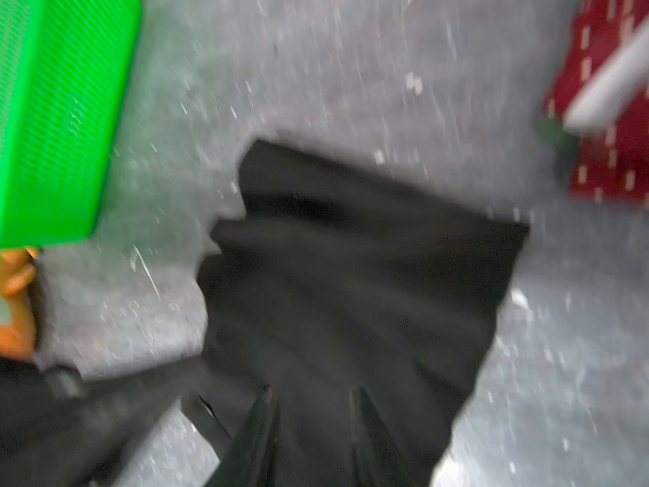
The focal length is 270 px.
Give the vertical distance between the gripper's pointing direction and the basket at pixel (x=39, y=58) in the hand-mounted camera view.
0.119 metres up
Please tell me the depth of the basket as seen from the camera.
0.249 metres
Is it a move to the right to line the TCP up with the basket? True or false?
false
